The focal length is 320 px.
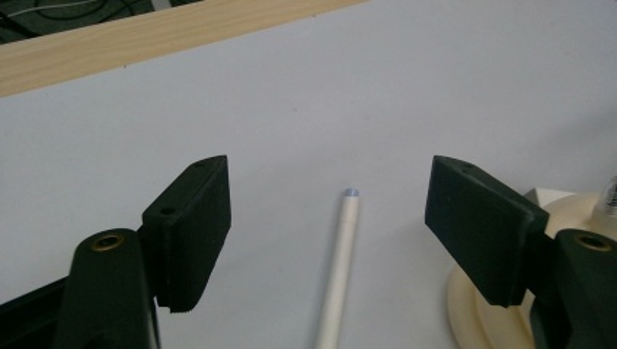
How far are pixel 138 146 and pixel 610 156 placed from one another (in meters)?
0.410

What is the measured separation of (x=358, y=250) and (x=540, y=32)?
35.0cm

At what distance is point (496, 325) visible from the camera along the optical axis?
0.522 feet

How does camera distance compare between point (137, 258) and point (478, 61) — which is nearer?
point (137, 258)

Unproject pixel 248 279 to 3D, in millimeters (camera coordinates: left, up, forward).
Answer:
(40, -69, 208)

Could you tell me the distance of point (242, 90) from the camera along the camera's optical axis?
0.932 ft

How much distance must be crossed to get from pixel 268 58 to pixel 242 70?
0.096 ft

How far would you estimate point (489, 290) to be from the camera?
8.1 centimetres

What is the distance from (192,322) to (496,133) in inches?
11.44

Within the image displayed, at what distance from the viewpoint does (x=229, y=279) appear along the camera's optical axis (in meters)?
0.207

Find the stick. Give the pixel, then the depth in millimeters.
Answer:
(338, 268), 212 millimeters

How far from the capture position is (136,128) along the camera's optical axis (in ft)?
0.838

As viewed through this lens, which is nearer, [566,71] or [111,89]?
[111,89]

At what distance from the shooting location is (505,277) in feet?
0.250

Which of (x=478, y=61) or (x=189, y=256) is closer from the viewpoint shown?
(x=189, y=256)

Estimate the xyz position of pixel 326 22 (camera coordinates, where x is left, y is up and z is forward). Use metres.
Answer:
(-0.020, 0.164, 0.340)

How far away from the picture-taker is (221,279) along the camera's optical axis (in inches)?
8.12

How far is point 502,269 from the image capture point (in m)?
0.077
